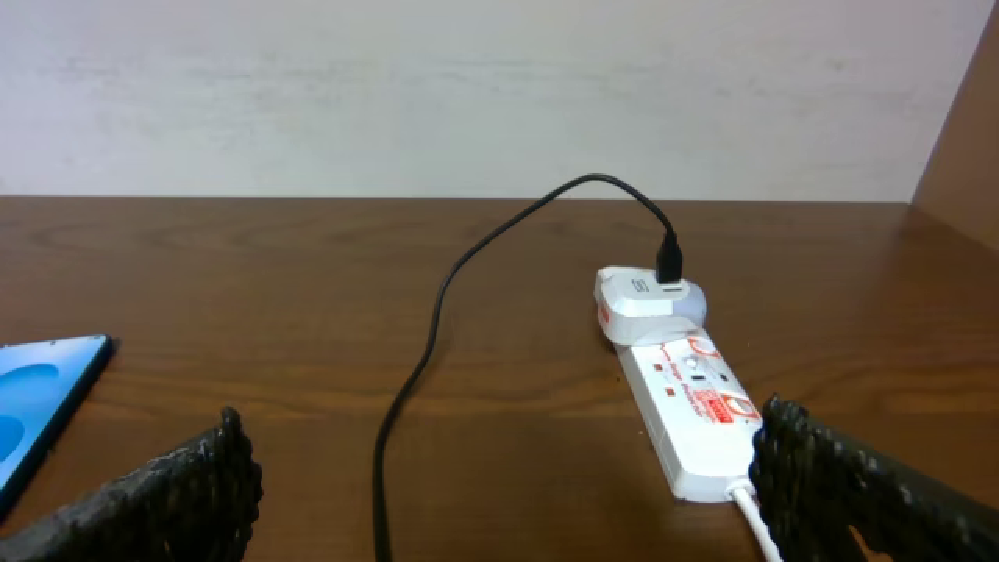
**Question:** From the wrist camera view, how far is the phone from the fingertips?
**Answer:** ~14.9 inches

